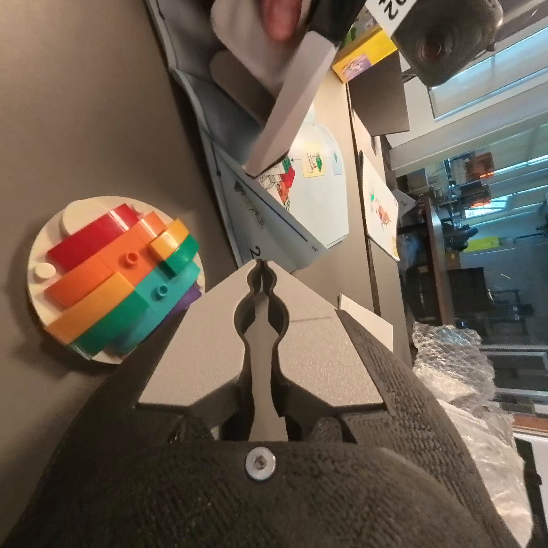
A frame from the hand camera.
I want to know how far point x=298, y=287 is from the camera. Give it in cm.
10.9 cm
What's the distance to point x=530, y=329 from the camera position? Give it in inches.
182.8 in
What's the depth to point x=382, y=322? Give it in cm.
35.1 cm
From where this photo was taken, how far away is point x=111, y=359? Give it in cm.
8.5 cm
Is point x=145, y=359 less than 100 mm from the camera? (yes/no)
yes
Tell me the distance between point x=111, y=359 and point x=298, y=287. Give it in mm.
75 mm
